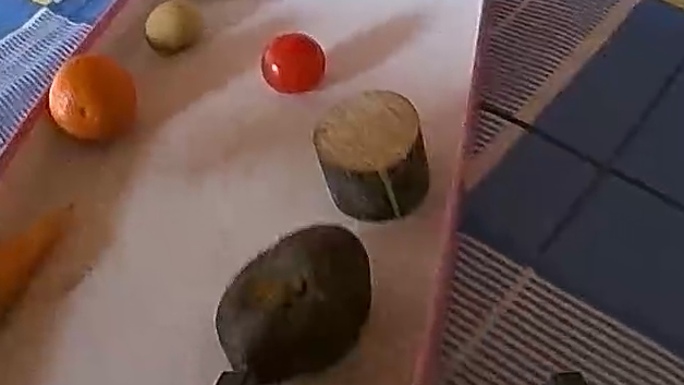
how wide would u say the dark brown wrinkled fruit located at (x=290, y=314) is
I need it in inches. About 1.8 inches.
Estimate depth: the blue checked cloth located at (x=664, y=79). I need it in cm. Approximately 25.2 centimetres.
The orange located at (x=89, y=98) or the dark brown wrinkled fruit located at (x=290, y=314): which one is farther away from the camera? The orange is further away.
